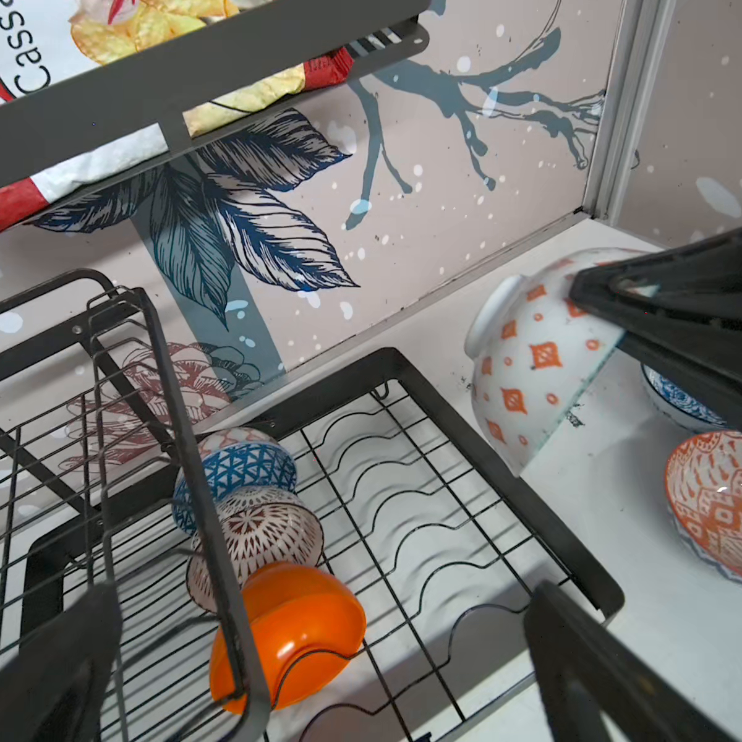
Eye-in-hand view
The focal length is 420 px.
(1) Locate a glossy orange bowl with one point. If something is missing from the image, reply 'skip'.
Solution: (x=292, y=635)
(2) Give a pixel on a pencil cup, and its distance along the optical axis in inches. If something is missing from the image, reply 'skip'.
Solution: skip
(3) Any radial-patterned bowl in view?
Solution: Yes
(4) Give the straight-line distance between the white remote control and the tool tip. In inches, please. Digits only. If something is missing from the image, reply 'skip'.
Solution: skip
